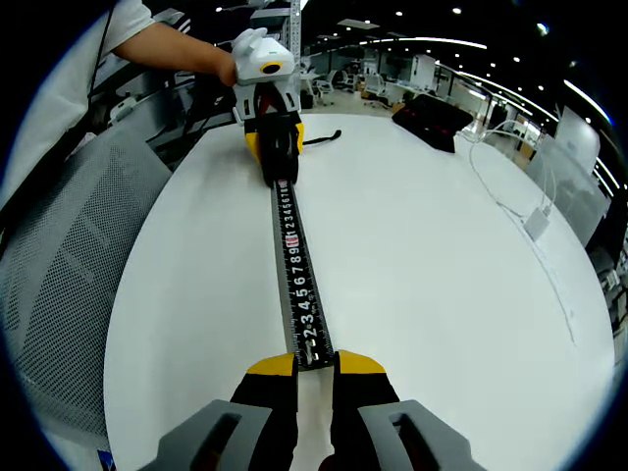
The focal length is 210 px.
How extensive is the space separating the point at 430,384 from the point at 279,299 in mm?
134

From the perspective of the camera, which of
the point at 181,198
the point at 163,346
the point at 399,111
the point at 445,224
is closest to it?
the point at 163,346

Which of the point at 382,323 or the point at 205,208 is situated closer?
the point at 382,323

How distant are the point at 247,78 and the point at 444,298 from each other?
1.261 ft

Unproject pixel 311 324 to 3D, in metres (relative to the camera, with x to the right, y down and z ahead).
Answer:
(-0.004, 0.049, 0.131)

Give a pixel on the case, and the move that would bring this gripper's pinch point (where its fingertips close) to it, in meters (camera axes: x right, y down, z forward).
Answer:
(277, 147), offset (-0.051, -0.182, 0.096)

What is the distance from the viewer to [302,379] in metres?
0.116

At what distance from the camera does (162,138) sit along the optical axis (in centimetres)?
82.9

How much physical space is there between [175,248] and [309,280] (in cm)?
14.7

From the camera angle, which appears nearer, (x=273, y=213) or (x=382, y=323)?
(x=382, y=323)

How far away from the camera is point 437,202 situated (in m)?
0.244

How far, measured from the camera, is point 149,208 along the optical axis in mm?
252

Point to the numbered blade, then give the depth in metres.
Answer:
(296, 280), 0.158 metres

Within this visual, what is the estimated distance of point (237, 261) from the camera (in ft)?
0.577

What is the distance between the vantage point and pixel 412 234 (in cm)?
20.4

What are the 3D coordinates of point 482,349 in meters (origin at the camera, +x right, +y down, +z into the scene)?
(0.145, 0.088, 0.123)

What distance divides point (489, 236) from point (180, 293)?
361 mm

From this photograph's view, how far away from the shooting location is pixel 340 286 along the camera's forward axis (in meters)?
0.164

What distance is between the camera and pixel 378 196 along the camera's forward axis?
0.242m
